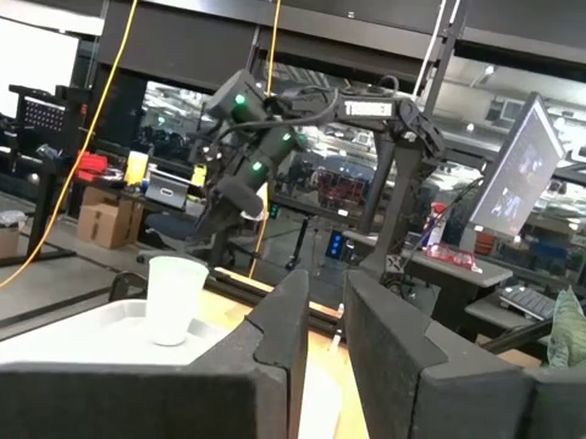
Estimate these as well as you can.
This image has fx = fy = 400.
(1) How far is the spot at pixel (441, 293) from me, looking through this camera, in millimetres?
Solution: 1116
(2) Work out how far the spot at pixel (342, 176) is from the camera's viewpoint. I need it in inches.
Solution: 135
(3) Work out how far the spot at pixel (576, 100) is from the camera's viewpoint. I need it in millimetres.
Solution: 3058
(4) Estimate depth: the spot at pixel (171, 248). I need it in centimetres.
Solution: 303
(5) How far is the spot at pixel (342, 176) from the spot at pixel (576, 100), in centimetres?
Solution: 188
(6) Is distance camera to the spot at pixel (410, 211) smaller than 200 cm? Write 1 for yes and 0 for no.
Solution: 1
